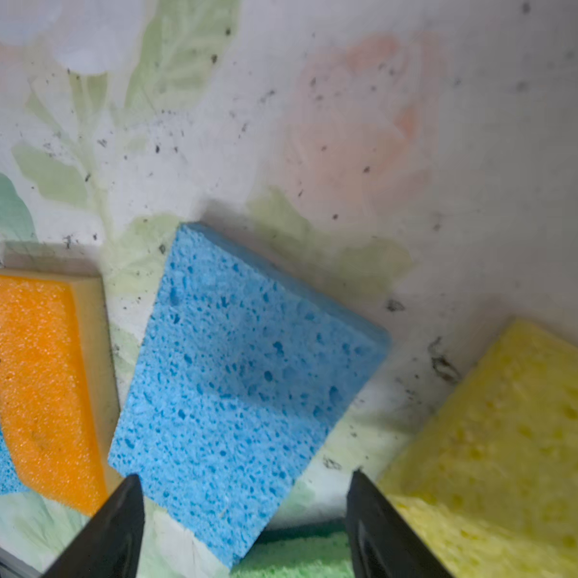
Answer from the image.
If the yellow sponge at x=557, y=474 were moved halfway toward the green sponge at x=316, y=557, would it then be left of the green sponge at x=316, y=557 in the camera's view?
No.
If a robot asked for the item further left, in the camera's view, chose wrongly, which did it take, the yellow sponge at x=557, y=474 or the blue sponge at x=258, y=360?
The yellow sponge.
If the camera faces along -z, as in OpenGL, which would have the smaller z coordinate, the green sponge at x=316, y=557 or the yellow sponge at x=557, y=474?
The green sponge.
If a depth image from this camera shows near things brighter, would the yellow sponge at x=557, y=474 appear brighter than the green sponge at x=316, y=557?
Yes.
